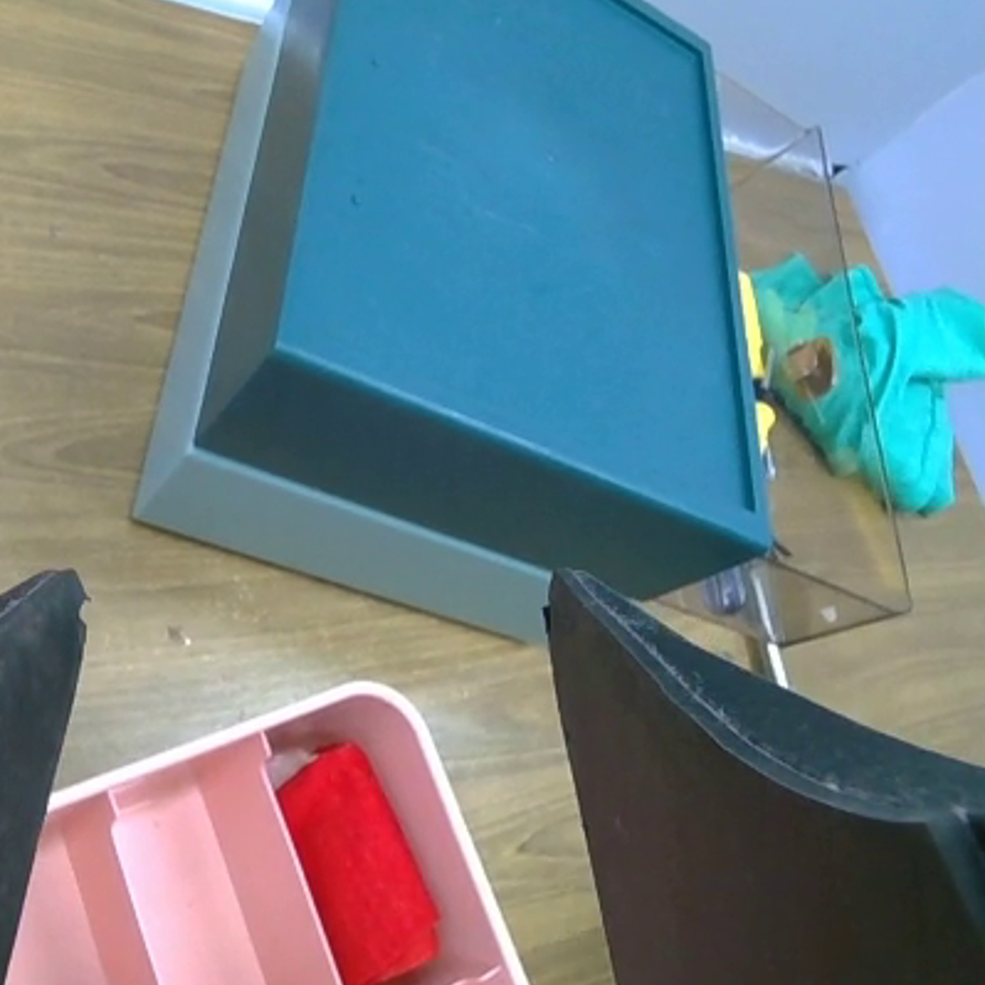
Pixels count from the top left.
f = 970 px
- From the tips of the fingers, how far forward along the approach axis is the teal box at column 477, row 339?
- ~19.3 cm.
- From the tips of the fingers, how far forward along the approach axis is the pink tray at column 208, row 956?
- ~1.6 cm.
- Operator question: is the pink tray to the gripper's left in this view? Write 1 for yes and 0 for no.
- 1
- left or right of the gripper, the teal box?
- Right.
